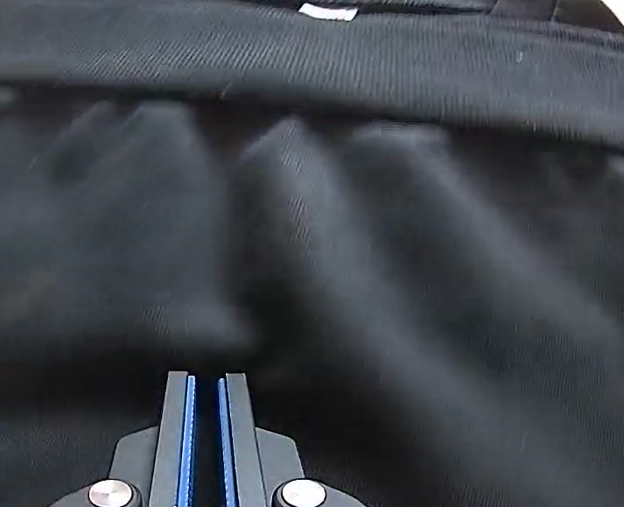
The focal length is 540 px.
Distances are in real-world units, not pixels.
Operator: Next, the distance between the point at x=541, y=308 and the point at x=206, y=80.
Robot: 9.7 centimetres
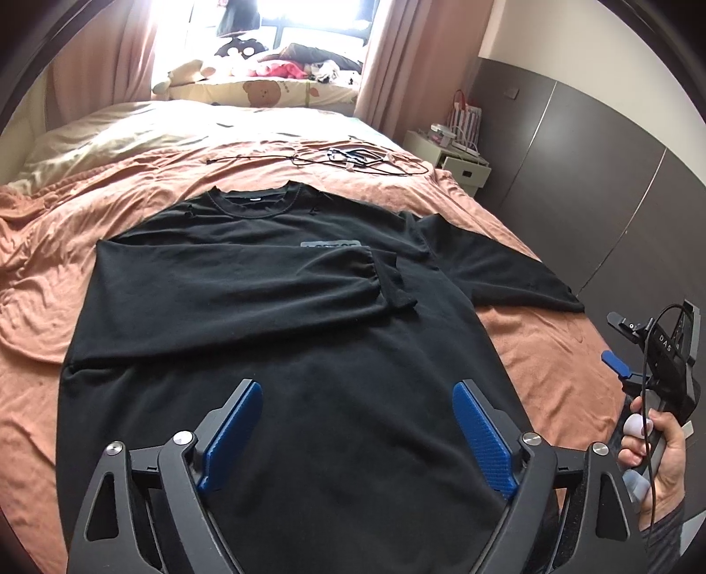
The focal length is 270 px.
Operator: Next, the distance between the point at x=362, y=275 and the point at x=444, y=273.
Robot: 15.4 centimetres
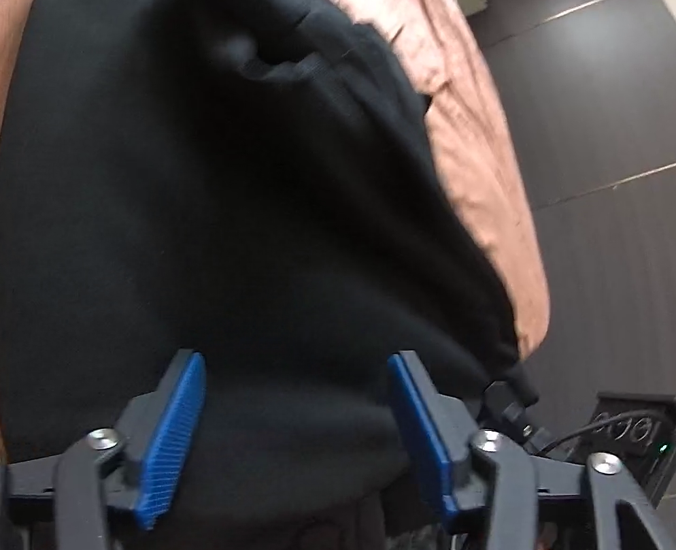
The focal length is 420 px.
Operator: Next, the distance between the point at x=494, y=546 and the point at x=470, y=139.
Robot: 47.8 centimetres
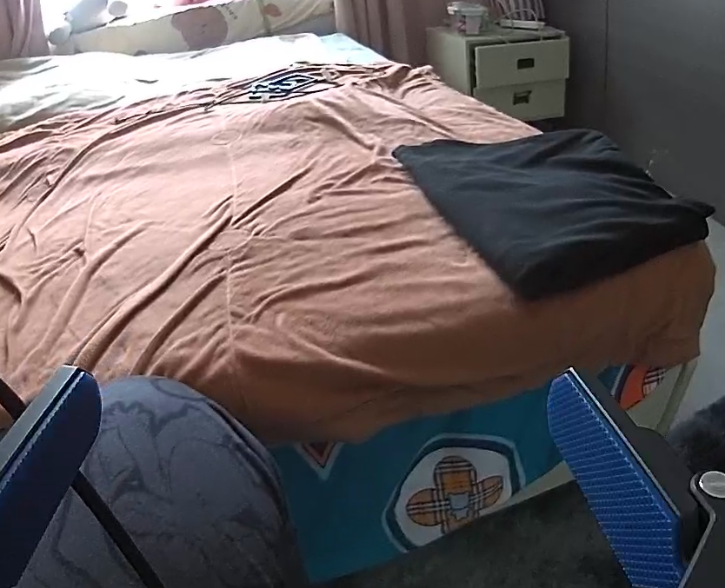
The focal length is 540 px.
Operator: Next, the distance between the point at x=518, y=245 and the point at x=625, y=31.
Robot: 158.6 centimetres
